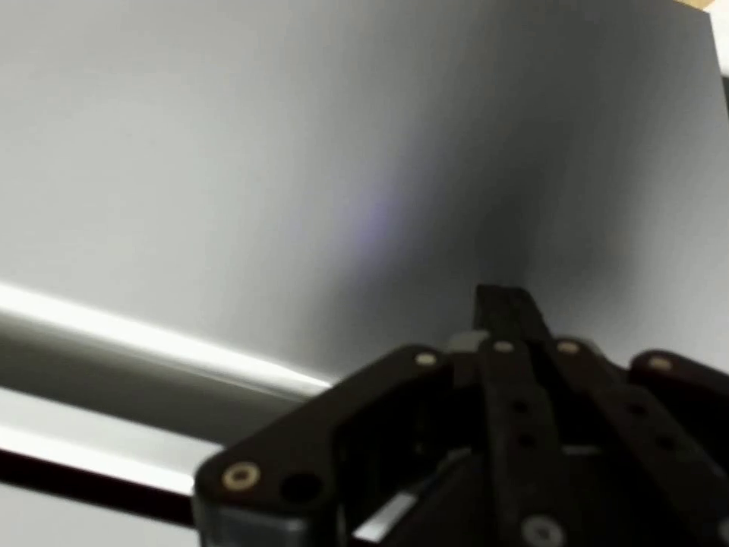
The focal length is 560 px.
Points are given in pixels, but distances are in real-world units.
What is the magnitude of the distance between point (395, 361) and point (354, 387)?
1.3cm

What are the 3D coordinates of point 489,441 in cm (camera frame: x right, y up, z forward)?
(2.0, -2.7, 8.8)

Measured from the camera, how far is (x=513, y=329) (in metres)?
0.137

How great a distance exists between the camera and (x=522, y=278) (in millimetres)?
185

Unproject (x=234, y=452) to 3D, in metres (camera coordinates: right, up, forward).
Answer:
(-0.021, -0.029, 0.093)

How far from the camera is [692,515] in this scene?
0.230ft

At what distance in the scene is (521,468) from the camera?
3.12 inches

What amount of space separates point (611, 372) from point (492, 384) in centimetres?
3.1

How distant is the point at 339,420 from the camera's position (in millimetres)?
100

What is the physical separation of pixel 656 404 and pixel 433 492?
0.143 ft

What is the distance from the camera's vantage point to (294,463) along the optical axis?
0.090 m

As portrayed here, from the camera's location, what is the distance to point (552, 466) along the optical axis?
0.080 metres

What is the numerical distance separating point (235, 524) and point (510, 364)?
65 mm

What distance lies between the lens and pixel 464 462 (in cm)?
9.4

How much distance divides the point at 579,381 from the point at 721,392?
0.027 metres

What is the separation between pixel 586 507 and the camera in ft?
0.267

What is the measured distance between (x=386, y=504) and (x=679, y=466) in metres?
0.056

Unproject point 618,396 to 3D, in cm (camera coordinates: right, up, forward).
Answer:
(4.6, -2.2, 9.9)
